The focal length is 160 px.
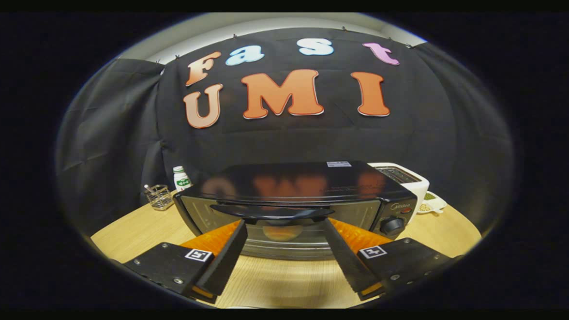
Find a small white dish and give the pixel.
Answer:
(432, 204)

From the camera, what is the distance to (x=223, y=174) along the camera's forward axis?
12.71 inches

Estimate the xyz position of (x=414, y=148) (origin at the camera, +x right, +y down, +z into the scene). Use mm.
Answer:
(701, -78, 613)

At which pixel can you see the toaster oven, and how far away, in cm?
(299,199), 18.0 cm

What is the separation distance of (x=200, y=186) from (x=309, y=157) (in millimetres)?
570

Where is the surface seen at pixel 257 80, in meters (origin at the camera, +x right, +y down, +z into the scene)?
(-0.131, -0.449, 0.661)

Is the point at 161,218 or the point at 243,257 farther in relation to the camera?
the point at 161,218

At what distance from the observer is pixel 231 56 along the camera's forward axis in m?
0.627

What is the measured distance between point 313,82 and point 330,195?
64.0cm

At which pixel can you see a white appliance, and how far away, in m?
(408,176), 0.328 m

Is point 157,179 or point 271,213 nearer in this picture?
point 271,213

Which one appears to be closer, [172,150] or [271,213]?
[271,213]

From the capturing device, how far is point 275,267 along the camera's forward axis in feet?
0.687

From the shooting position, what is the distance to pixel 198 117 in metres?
0.787

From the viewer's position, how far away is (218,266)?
6.4cm

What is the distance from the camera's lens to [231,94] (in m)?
0.711

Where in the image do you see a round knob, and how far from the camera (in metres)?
(392,225), 0.148 metres

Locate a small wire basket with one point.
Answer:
(159, 196)

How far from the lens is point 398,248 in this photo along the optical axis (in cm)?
5.9

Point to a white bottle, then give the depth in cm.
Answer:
[181, 178], 46.5 cm

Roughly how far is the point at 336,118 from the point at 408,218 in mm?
603

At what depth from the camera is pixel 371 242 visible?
83 millimetres

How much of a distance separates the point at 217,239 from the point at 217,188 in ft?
0.479
